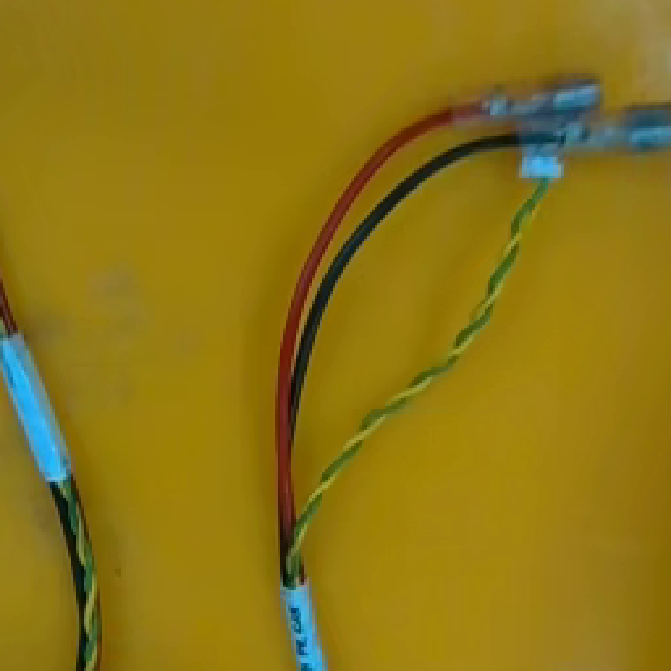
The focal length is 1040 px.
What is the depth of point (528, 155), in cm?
15.1
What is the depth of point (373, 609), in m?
0.177
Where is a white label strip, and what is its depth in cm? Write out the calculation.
Position in the image: (17, 365)
Endpoints: (7, 339), (60, 482)
Size in pixels = √((60 - 7)² + (482 - 339)²) = 153 px
Physical size ≈ 2.3 cm
Distance = focal length × physical size / size in pixels = 1040 × 2.3 / 153 = 15.6 cm
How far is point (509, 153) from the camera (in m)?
0.156
